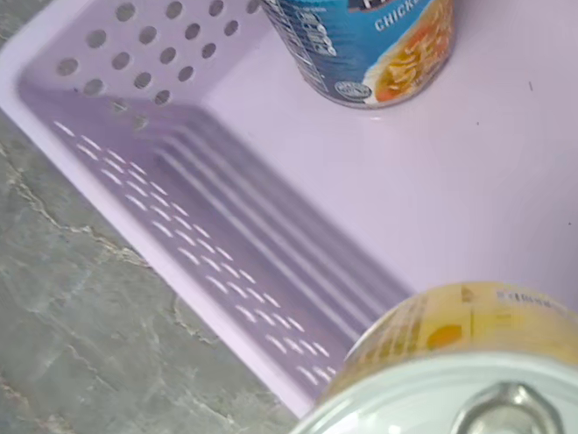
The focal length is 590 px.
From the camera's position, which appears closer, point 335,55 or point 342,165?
point 335,55

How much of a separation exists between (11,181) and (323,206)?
0.157m

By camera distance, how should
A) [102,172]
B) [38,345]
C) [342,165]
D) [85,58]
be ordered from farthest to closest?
[38,345], [342,165], [85,58], [102,172]

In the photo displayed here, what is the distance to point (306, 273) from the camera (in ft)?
0.907

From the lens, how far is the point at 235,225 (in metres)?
0.294

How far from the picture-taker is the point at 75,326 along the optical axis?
1.011 ft

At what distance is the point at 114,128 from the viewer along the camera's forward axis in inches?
11.29

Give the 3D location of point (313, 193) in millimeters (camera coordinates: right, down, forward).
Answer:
(14, -11, 285)

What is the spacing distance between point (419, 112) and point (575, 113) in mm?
75

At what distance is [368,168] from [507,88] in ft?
0.251

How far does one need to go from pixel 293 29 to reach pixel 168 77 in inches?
3.02

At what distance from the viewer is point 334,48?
237mm

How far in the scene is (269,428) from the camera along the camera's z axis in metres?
0.267

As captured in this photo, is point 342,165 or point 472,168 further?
point 342,165

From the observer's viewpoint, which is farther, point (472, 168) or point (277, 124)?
point (277, 124)

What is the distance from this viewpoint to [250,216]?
29.3cm

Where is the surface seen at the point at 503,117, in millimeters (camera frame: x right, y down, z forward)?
(101, -44, 263)

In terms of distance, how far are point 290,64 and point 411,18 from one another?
0.092 m

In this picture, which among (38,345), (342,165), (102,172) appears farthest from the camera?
(38,345)

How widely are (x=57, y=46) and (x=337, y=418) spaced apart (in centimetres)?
20.8

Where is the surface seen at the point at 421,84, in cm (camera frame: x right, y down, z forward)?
(6.2, -5.8, 27.1)

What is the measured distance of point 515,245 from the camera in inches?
9.73

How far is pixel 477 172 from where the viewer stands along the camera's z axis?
0.856ft
